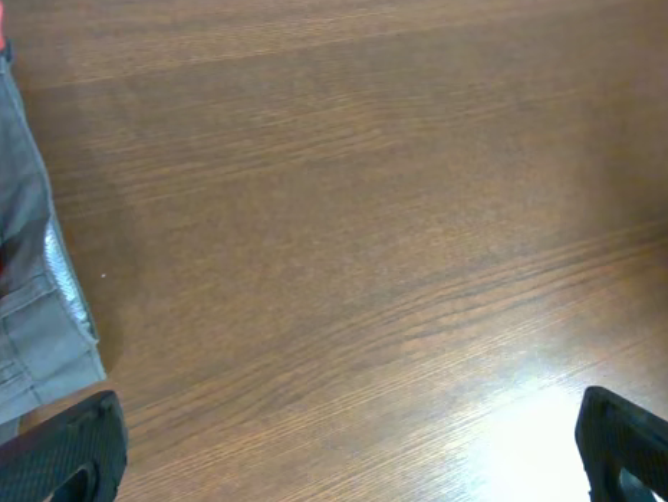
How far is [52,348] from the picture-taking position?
0.857 ft

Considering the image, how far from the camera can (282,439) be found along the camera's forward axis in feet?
1.054

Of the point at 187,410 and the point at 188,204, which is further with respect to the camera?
the point at 188,204

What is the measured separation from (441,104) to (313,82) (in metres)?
0.120

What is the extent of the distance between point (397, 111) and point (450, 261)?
14.1 cm

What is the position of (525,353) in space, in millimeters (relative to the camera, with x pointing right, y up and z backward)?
(159, -84, -379)

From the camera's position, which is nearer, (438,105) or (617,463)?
(617,463)

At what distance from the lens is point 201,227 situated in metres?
0.347

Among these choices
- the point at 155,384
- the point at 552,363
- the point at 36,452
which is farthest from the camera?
the point at 552,363

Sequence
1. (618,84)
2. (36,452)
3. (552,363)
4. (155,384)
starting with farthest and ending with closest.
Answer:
(618,84)
(552,363)
(155,384)
(36,452)

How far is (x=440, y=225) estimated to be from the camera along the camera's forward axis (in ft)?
1.287

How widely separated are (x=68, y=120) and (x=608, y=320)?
0.471 m

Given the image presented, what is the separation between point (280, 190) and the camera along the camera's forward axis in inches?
14.52

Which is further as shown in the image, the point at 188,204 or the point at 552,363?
the point at 552,363

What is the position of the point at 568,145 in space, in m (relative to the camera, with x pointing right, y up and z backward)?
(0.232, 0.104, -0.449)

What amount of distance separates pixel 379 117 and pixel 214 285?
201 millimetres

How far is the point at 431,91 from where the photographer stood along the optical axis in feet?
1.403

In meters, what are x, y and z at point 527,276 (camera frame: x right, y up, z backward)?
(0.169, -0.022, -0.399)

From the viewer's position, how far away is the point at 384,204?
1.265 feet

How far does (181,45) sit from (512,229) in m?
0.319

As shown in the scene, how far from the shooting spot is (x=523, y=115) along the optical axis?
44.5 cm

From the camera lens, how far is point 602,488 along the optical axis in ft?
0.278

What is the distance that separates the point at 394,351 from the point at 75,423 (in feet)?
0.959
